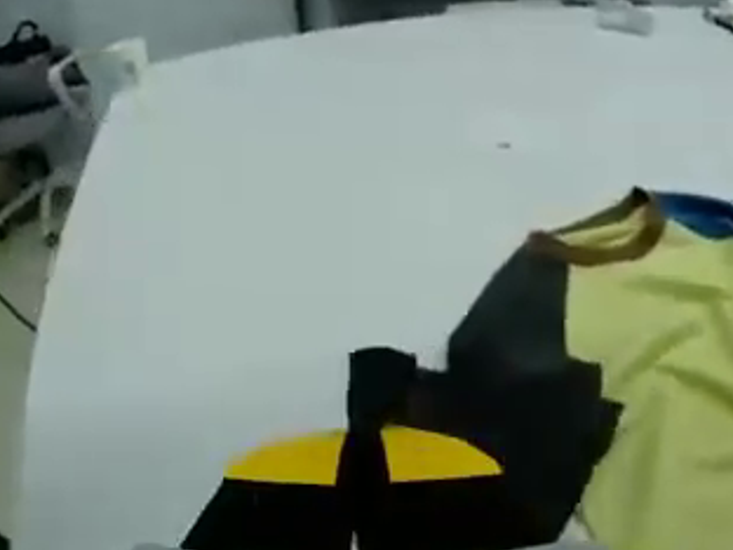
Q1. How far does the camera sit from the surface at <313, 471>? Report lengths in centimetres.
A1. 9.2

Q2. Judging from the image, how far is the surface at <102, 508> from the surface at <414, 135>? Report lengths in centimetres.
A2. 48.1

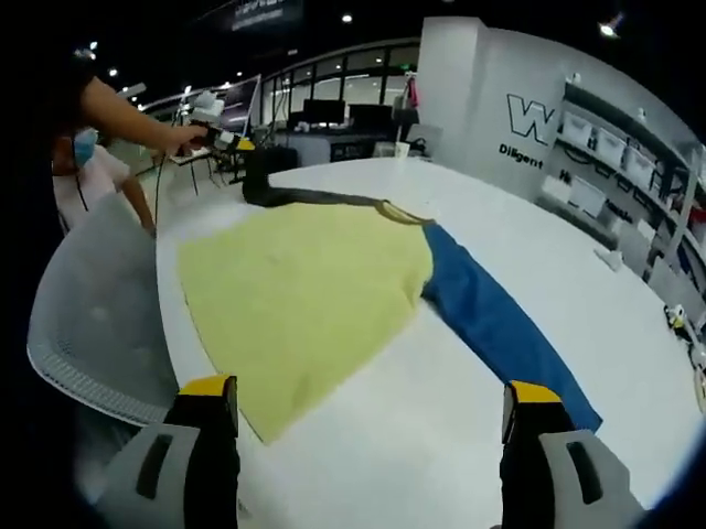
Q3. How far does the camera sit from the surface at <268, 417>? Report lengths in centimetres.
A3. 15.4

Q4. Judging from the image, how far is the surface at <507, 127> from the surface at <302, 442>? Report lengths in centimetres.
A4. 286.9

